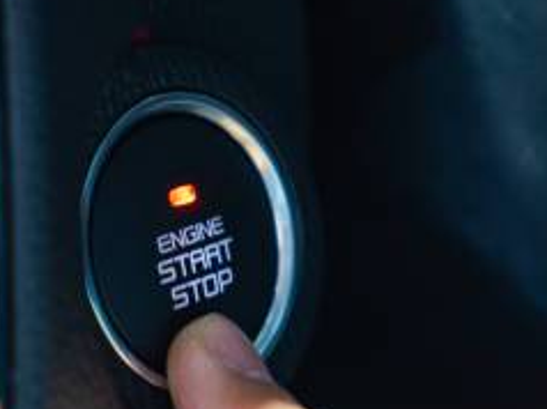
For the illuminated button ring, is its width over 9 centimetres?
=> No.
What's the camera depth reading for the illuminated button ring? (Unit: cm)
=> Around 29.3 centimetres.
